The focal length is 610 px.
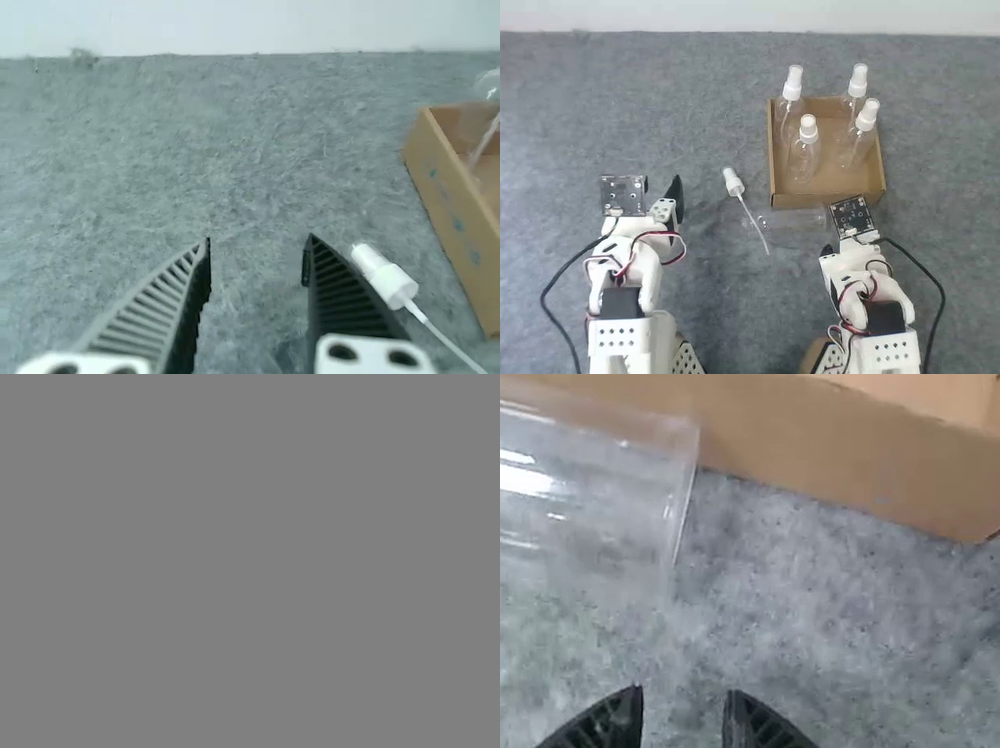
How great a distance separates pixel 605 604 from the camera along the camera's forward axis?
0.15m

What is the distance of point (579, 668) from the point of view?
15.0 centimetres

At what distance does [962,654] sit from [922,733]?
0.02 m

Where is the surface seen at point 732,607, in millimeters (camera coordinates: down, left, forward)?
(12, 5, 160)

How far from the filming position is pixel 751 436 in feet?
0.49

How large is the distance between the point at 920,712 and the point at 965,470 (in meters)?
0.06

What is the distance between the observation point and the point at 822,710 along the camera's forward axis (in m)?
0.15

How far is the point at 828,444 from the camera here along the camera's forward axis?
0.471 feet

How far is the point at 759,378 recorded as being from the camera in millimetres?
126

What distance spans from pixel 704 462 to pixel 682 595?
1.44 inches

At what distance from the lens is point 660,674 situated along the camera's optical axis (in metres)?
0.15

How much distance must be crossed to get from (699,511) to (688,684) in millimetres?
46

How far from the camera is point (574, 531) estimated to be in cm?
15.7

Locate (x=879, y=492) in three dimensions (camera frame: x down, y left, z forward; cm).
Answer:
(-1.7, -3.2, 15.9)

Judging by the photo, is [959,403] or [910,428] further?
[959,403]

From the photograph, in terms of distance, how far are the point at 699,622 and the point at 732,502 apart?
0.03 m

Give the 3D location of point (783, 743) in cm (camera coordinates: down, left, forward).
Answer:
(3.4, -0.6, 11.3)

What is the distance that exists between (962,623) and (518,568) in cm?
11.8

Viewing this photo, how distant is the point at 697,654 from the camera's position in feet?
0.51
